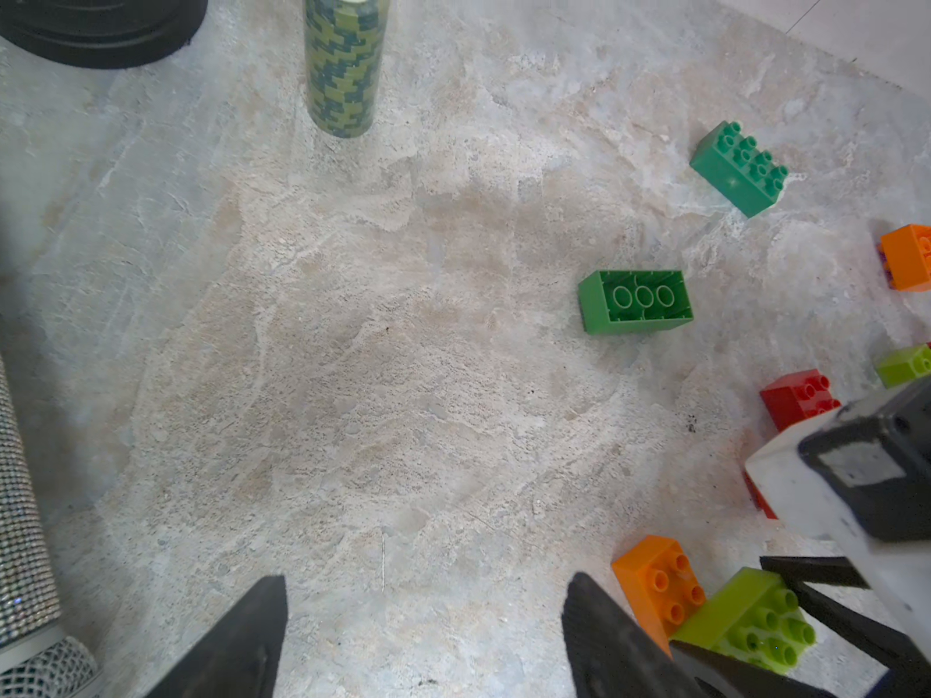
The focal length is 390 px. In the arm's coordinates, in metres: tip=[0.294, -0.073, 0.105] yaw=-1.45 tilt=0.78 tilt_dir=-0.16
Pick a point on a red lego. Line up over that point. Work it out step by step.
Red lego: at (796, 398)
Where the gripper would land: (372, 537)
Gap right in the image ≈ 0.261 m
Gap up in the image ≈ 0.070 m
Image right, in the arm's axes = (cos(yaw), sin(yaw)) = (cos(-1.45), sin(-1.45)) = (0.121, -0.993)
Image up, in the arm's axes = (-sin(yaw), cos(yaw)) = (0.993, 0.121)
Move = gap right × image right + gap up × image up = 0.261 × (0.121, -0.993) + 0.070 × (0.993, 0.121) = (0.101, -0.251) m
New position = tip + move = (0.294, -0.073) + (0.101, -0.251) = (0.395, -0.324) m
Length of the move = √(0.101² + (-0.251)²) = 0.271 m
Lined up to begin with (within 0.02 m)? 0.271 ≥ 0.02, so no
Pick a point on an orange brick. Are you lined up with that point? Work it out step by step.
Orange brick: at (664, 592)
Where the gripper would land: (372, 537)
Gap right in the image ≈ 0.146 m
Gap up in the image ≈ -0.028 m
Image right, in the arm's axes = (cos(yaw), sin(yaw)) = (cos(-1.45), sin(-1.45)) = (0.121, -0.993)
Image up, in the arm's axes = (-sin(yaw), cos(yaw)) = (0.993, 0.121)
Move = gap right × image right + gap up × image up = 0.146 × (0.121, -0.993) + (-0.028) × (0.993, 0.121) = (-0.010, -0.148) m
New position = tip + move = (0.294, -0.073) + (-0.010, -0.148) = (0.284, -0.221) m
Length of the move = √((-0.010)² + (-0.148)²) = 0.148 m
Lined up (within 0.02 m)? 0.148 ≥ 0.02, so no
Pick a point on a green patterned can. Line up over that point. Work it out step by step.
Green patterned can: at (345, 25)
Where the gripper would land: (372, 537)
Gap right in the image ≈ -0.028 m
Gap up in the image ≈ 0.204 m
Image right, in the arm's axes = (cos(yaw), sin(yaw)) = (cos(-1.45), sin(-1.45)) = (0.121, -0.993)
Image up, in the arm's axes = (-sin(yaw), cos(yaw)) = (0.993, 0.121)
Move = gap right × image right + gap up × image up = -0.028 × (0.121, -0.993) + 0.204 × (0.993, 0.121) = (0.199, 0.052) m
New position = tip + move = (0.294, -0.073) + (0.199, 0.052) = (0.493, -0.021) m
Length of the move = √(0.199² + 0.052²) = 0.206 m
Lined up to begin with (within 0.02 m)? 0.206 ≥ 0.02, so no
